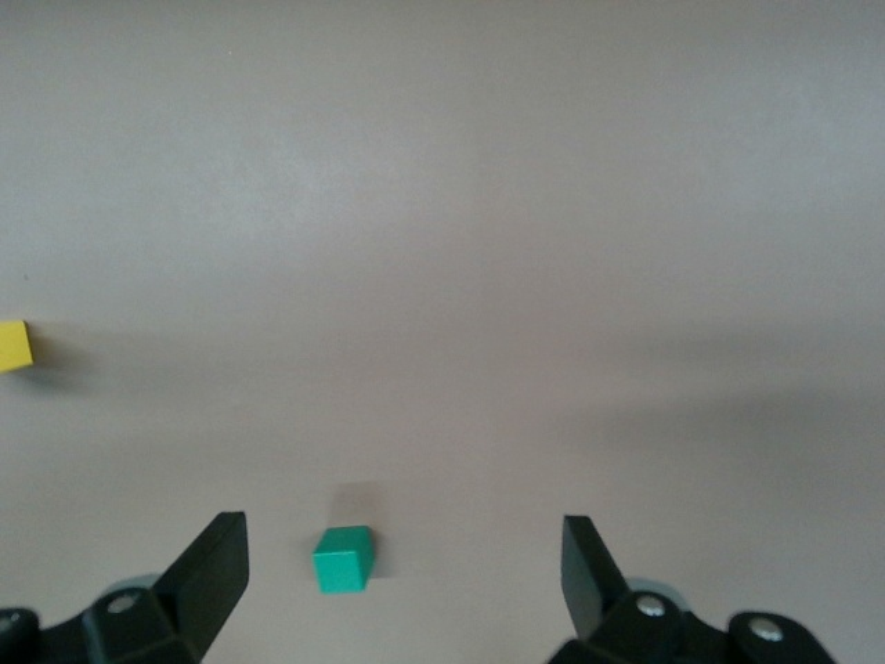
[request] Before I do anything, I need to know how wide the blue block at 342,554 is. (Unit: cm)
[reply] 6.6 cm
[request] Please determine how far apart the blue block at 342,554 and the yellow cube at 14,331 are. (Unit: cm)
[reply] 43.2 cm
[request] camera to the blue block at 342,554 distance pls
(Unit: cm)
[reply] 54.5 cm
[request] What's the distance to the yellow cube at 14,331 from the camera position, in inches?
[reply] 22.8 in
